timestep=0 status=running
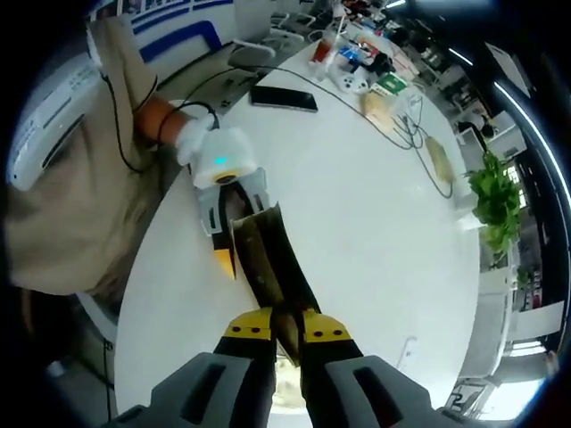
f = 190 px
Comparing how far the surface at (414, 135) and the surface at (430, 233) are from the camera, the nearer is the surface at (430, 233).
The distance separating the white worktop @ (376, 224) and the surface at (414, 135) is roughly 51 cm.
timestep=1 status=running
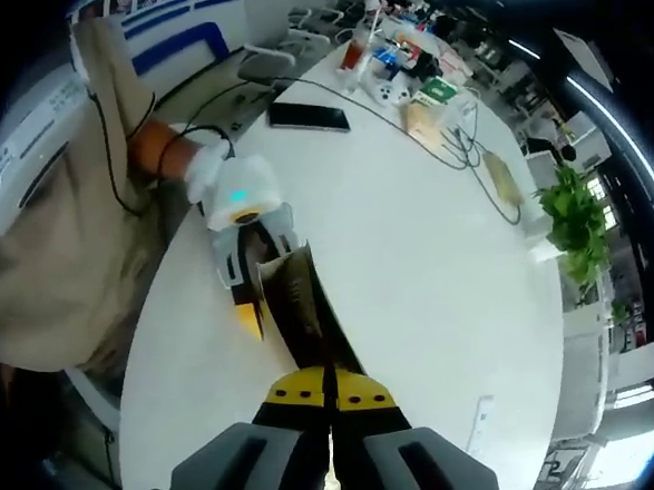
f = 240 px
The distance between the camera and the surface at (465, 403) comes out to 30 cm.
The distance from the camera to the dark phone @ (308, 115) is 42 cm.
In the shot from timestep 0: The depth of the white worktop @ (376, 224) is 37 cm.
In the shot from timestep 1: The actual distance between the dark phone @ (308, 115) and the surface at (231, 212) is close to 33 cm.
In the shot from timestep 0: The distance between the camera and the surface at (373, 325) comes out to 31 cm.
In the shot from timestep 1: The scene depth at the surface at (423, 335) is 33 cm.
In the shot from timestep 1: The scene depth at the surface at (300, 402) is 7 cm.
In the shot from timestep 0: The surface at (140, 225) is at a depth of 26 cm.
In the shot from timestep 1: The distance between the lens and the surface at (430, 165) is 50 cm.
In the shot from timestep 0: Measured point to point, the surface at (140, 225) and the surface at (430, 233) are 70 cm apart.
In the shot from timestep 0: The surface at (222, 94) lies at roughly 124 cm from the camera.
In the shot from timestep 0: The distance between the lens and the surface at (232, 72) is 135 cm.
